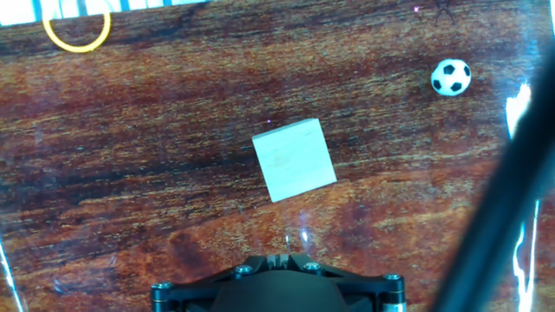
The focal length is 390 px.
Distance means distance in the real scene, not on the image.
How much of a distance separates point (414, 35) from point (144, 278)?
0.373 metres

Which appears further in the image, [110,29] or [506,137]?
[506,137]

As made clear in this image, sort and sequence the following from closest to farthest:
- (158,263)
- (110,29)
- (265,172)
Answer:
(265,172) → (110,29) → (158,263)

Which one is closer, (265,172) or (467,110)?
(265,172)

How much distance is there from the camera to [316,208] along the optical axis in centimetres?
41.1

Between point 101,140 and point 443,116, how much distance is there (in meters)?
0.348

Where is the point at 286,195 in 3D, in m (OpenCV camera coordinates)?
(0.005, 0.030, 0.347)

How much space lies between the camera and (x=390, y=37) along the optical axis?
0.398 metres

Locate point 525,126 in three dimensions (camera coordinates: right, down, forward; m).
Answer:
(0.260, -0.037, 0.418)

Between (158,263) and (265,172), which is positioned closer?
(265,172)

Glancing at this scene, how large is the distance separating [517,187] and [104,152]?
1.419ft

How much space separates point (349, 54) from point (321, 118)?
7.0cm

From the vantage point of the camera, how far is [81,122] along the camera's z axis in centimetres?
38.4

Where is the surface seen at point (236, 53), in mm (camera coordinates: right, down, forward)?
(-44, -107, 388)

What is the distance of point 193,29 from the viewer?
0.382 meters

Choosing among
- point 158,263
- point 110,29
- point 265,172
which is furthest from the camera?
point 158,263

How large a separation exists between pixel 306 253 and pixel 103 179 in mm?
220

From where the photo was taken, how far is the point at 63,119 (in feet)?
1.254

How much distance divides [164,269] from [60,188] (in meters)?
0.131

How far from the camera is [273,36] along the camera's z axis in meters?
0.389

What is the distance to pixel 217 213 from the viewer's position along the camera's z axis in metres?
0.403

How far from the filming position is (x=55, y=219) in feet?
1.286

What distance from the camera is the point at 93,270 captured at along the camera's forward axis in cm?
40.1
